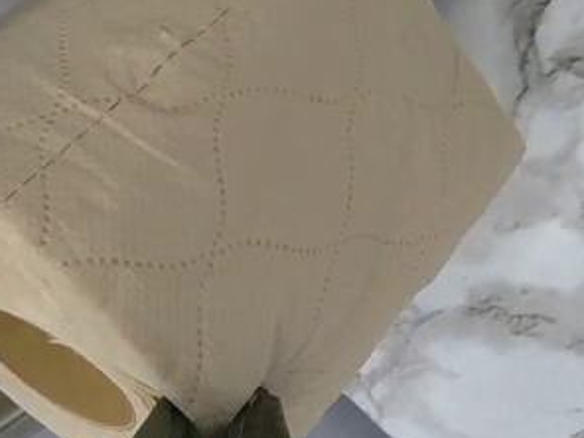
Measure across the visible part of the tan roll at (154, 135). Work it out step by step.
True size ≈ 9.1 cm
Endpoints: (24, 5), (370, 351)
Size in the image = √((370 - 24)² + (351 - 5)²) = 489 px
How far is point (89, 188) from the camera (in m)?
0.12
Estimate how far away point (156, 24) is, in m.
0.13
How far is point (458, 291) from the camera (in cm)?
34.2
